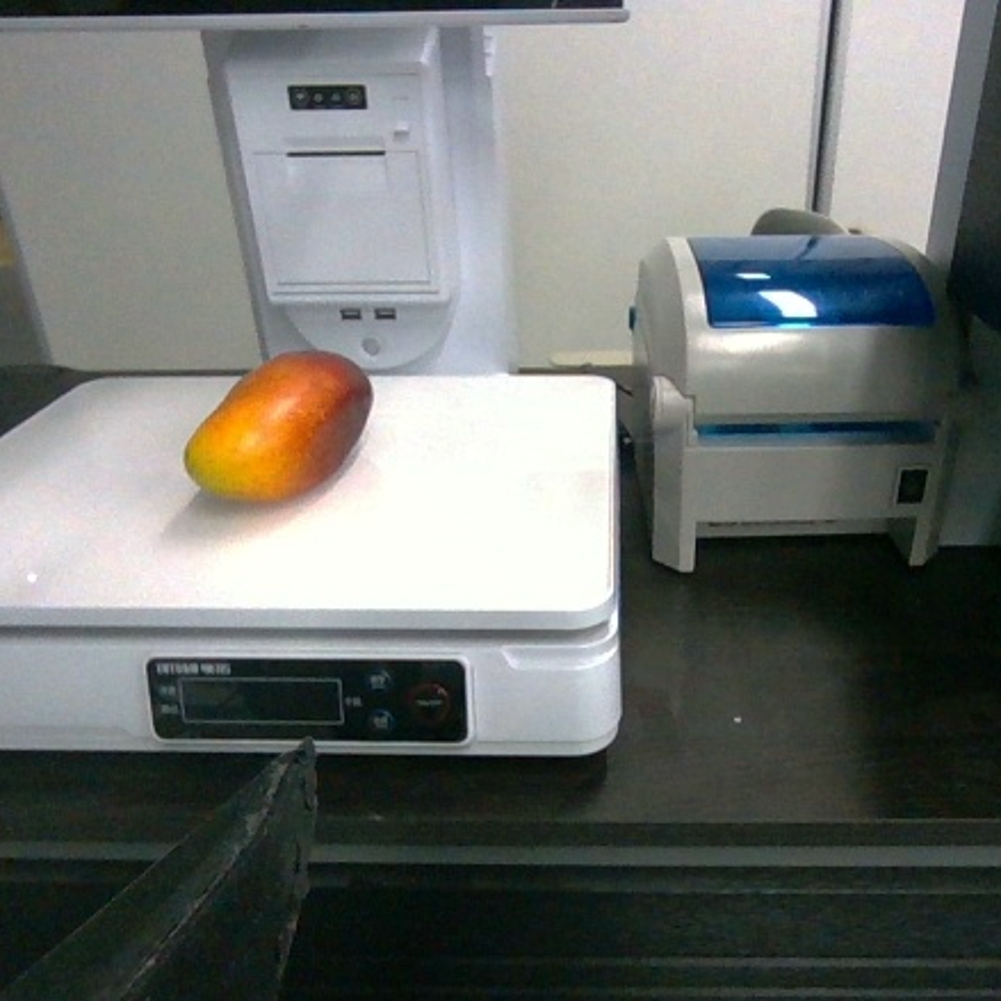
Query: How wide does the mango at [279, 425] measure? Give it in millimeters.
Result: 61 millimeters
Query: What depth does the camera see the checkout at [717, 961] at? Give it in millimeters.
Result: 420 millimeters
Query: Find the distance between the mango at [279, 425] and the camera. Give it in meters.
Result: 0.42 meters
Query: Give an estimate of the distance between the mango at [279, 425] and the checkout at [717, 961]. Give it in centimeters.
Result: 31 centimeters
